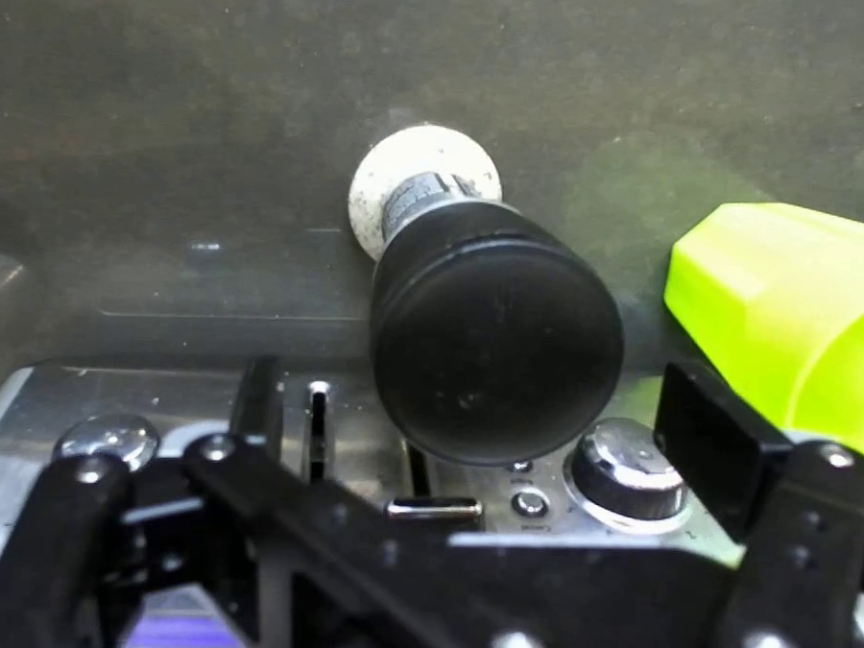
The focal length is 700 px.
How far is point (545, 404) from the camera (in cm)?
15.8
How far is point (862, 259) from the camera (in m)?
0.214
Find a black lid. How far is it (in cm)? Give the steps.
Position in the image: (494, 322)
Opposite edges: (371, 332), (621, 332)
Size in the image = 621 - 371 = 250 px
Physical size ≈ 5.4 cm
Depth = focal length * physical size / size in the image = 700 * 5.4 / 250 = 15.1 cm
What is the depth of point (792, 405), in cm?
20.7
